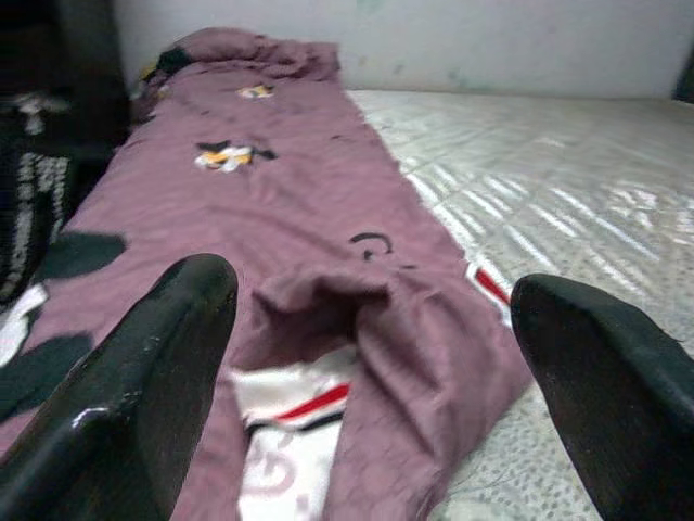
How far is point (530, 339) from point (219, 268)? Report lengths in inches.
roughly 2.7 inches
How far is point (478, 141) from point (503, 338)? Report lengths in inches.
roughly 27.6 inches
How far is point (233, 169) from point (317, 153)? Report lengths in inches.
roughly 5.4 inches
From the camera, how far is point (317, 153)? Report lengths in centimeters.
I'd say 70.1 centimeters.
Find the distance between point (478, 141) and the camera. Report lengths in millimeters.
About 935 millimeters.
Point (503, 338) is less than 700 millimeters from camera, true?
yes
